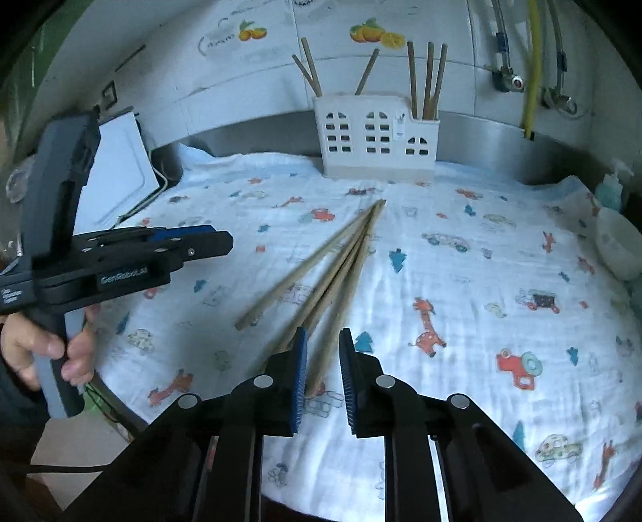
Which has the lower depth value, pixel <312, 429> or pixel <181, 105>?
pixel <312, 429>

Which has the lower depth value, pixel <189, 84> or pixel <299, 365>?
pixel <299, 365>

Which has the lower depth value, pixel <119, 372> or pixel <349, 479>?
pixel <349, 479>

